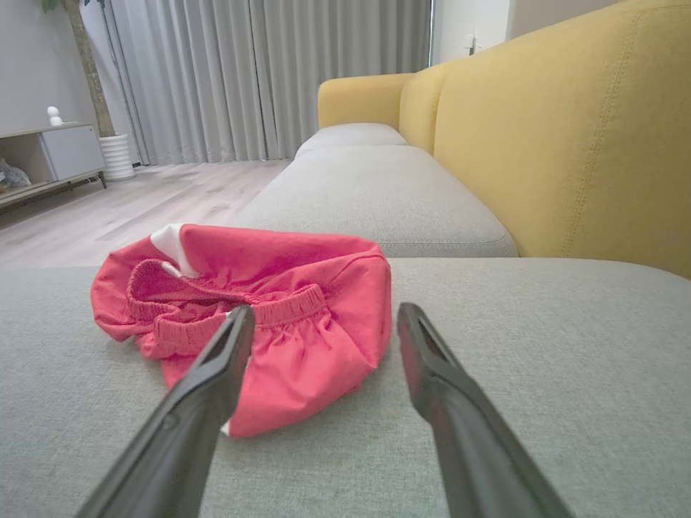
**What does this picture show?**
A crumpled reddish-pink piece of clothing lies on a grey sofa seat in front of two dark gripper fingers.

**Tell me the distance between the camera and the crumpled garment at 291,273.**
0.9 ft

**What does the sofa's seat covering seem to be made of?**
It seems to be made of woven fabric.

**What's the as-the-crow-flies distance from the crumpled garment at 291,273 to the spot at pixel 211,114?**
12.2 ft

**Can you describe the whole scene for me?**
This looks like a living room seen from a sofa with grey seats and a yellow backrest, where a pinkish-red garment lies bunched up near a gripper. Behind it are long grey curtains and a pale wood-look floor. On the left there is a low cabinet and a plant trunk rising from a white ridged pot.

